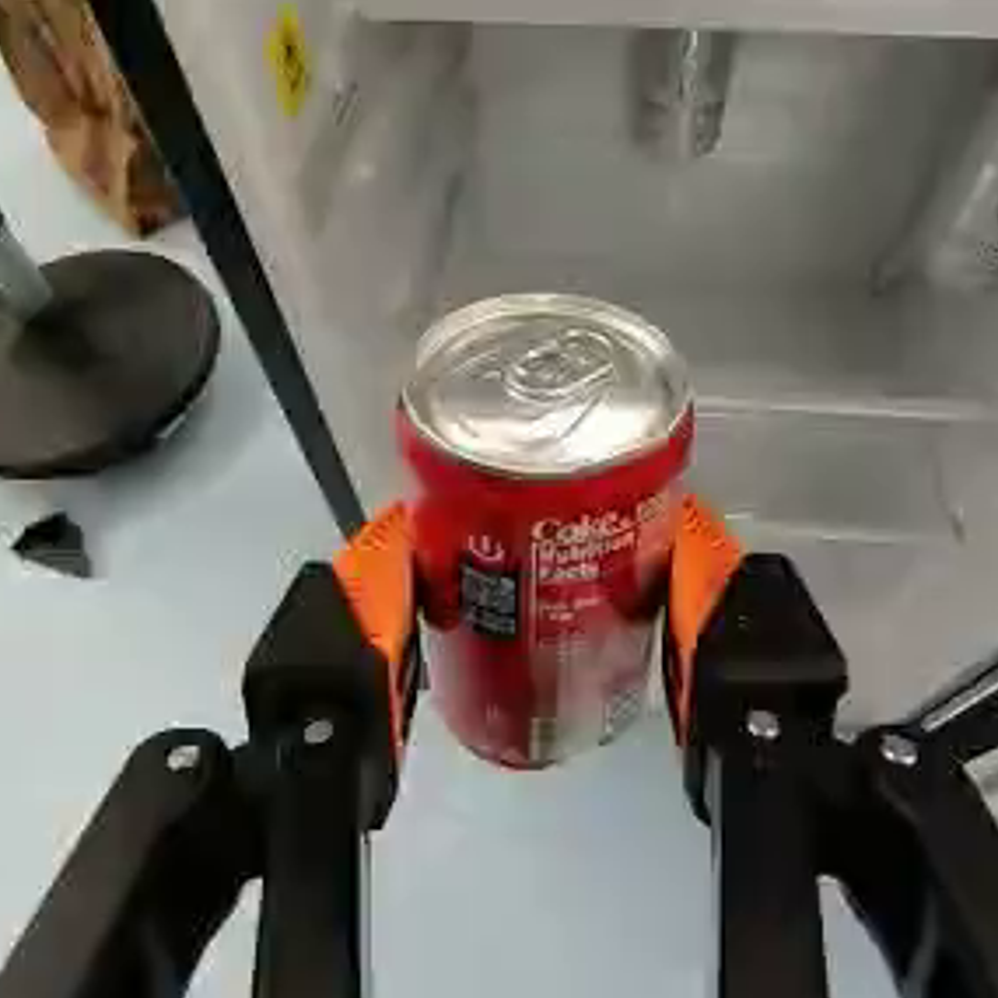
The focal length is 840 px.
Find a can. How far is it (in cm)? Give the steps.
Pixel: (544, 404)
Edge pixels: (414, 530), (674, 530)
Span in pixels = 674 - 414 = 260 px
Physical span ≈ 4.8 cm
Depth = focal length * physical span / span in pixels = 840 * 4.8 / 260 = 15.5 cm
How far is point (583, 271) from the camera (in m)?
0.762
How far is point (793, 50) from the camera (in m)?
0.597
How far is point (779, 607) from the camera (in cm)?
14.7
